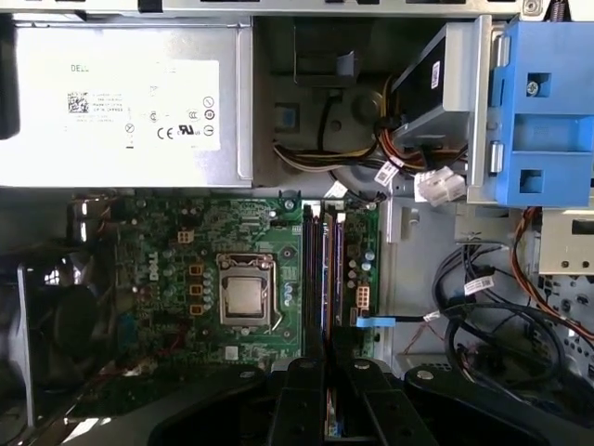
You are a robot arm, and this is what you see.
If the blue strip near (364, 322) and the processor socket were swept leftward together in the camera's view, which of the blue strip or the processor socket would be at the back, liable to be bumped from behind?
The blue strip

Suppose the silver box-shaped power supply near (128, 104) gets towed away from the blue strip. Which side of the silver box-shaped power supply is at the front, right or left?
Left

Would a line sliding down from the top of the photo reach the blue strip before the silver box-shaped power supply?
No

Measured horizontally, which is nearer the left border of the photo: the silver box-shaped power supply or the processor socket?
The silver box-shaped power supply

With equal real widths, which would appear wider in the image: the processor socket or the silver box-shaped power supply?
The silver box-shaped power supply

